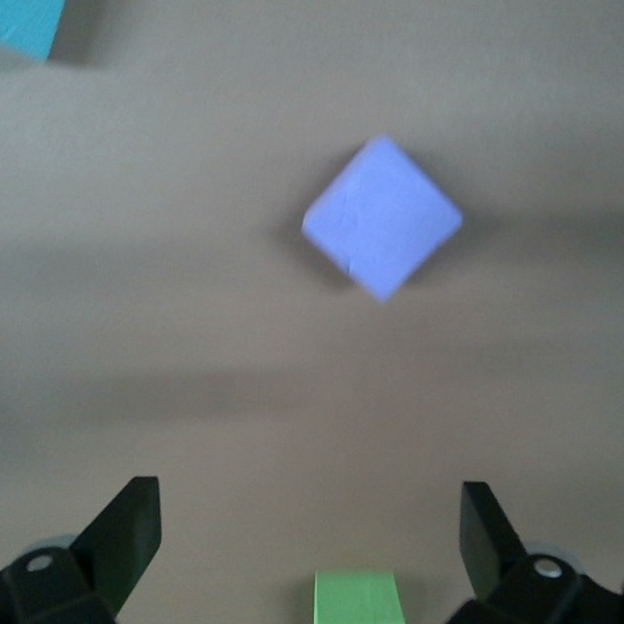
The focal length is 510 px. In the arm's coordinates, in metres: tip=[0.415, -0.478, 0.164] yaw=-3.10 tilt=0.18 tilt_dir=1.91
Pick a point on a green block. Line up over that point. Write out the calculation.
Green block: pixel (358, 598)
Spot straight below the gripper: (312, 341)
Gap right in the image: about 0.025 m
Gap up in the image: about -0.189 m
Image right, in the arm's axes = (cos(yaw), sin(yaw)) = (cos(-3.10), sin(-3.10)) = (-0.999, -0.042)
Image up, in the arm's axes = (-sin(yaw), cos(yaw)) = (0.042, -0.999)
Move = gap right * image right + gap up * image up = 0.025 * (-0.999, -0.042) + (-0.189) * (0.042, -0.999) = (-0.033, 0.188) m
Target = tip + move = (0.415, -0.478) + (-0.033, 0.188) = (0.382, -0.290) m
Distance to move = sqrt((-0.033)^2 + 0.188^2) = 0.191 m
Lined up before the move (within 0.02 m)? 0.191 >= 0.02, so no
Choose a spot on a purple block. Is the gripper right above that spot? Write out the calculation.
Purple block: pixel (383, 218)
Spot straight below the gripper: (312, 341)
Gap right in the image: about 0.038 m
Gap up in the image: about 0.081 m
Image right, in the arm's axes = (cos(yaw), sin(yaw)) = (cos(-3.10), sin(-3.10)) = (-0.999, -0.042)
Image up, in the arm's axes = (-sin(yaw), cos(yaw)) = (0.042, -0.999)
Move = gap right * image right + gap up * image up = 0.038 * (-0.999, -0.042) + 0.081 * (0.042, -0.999) = (-0.035, -0.083) m
Target = tip + move = (0.415, -0.478) + (-0.035, -0.083) = (0.380, -0.561) m
Distance to move = sqrt((-0.035)^2 + (-0.083)^2) = 0.090 m
Lined up (within 0.02 m)? 0.090 >= 0.02, so no
